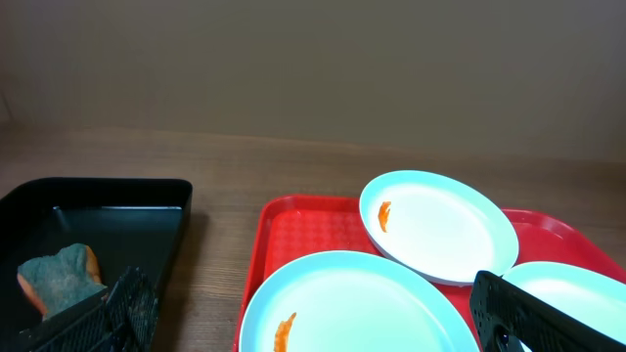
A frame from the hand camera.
fingers to the plate located at <368, 308> forward along the approach axis: 5.4 inches
TCP aim correction toward the plate located at <368, 308>: right 2.0 inches and down 6.5 inches
gripper advance to level with the red tray located at <309, 224>: 10.0 inches
